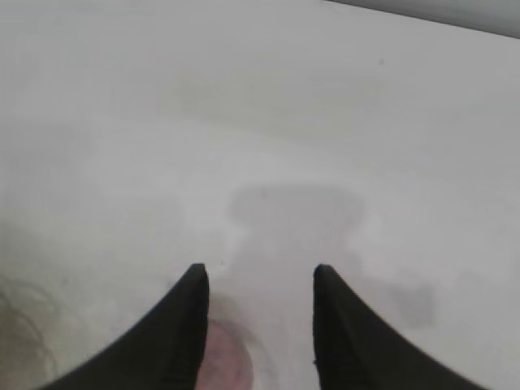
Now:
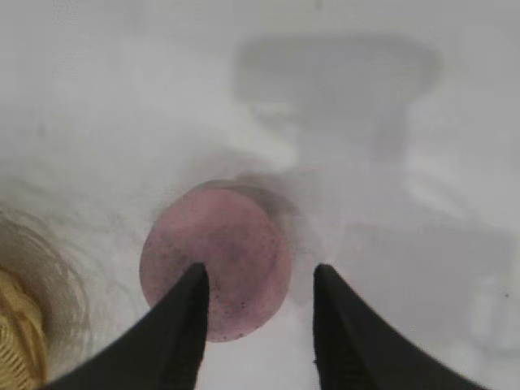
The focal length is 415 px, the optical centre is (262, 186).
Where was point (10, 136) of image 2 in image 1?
[38, 285]
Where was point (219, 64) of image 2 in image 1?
[200, 232]
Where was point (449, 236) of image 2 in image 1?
hidden
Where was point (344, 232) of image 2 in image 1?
[290, 351]
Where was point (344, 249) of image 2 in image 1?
[290, 365]
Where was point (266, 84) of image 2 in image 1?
[232, 245]
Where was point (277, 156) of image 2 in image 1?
[240, 294]
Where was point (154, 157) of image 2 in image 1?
[150, 298]
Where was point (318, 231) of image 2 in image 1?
[271, 352]
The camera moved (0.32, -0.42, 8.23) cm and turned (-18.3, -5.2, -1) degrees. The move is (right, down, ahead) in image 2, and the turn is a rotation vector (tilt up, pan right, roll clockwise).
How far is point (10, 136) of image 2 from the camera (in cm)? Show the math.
Match in image 1: (38, 285)
Lens distortion: small
Corrected for the turn = (38, 285) rotated by (18.3, 5.2, 1) degrees = (88, 146)
Parallax in x = 88 - 10 = 78 px
Pixels from centre = 88 - 262 = -174 px
Depth = (focal length * move right - pixels from centre * move ahead) / parallax = (415 * 0.32 - (-174) * 8.23) / 78 = (132.8 - (-1432.02)) / 78 = 1564.82 / 78 = 20.1 cm
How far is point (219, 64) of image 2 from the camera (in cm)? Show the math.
Match in image 1: (200, 232)
Lens distortion: small
Corrected for the turn = (200, 232) rotated by (18.3, 5.2, 1) degrees = (238, 97)
Parallax in y = 97 - 64 = 33 px
Pixels from centre = 97 - 186 = -89 px
Depth = (focal length * move down - pixels from centre * move ahead) / parallax = (415 * (-0.42) - (-89) * 8.23) / 33 = (-174.3 - (-732.47)) / 33 = 558.17 / 33 = 16.9 cm
